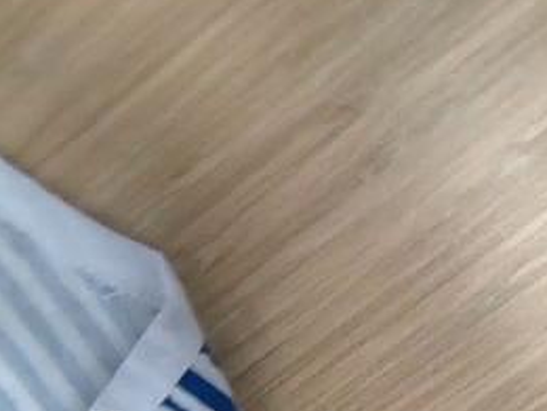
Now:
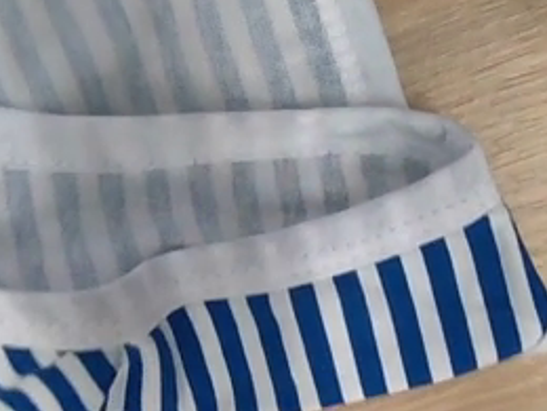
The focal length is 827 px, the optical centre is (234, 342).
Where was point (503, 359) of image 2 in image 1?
moved
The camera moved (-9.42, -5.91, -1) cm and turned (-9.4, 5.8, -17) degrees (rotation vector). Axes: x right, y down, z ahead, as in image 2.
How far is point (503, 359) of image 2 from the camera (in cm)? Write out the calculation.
Match in image 1: it moved, so can't triangulate
Depth by eye: about 18.2 cm
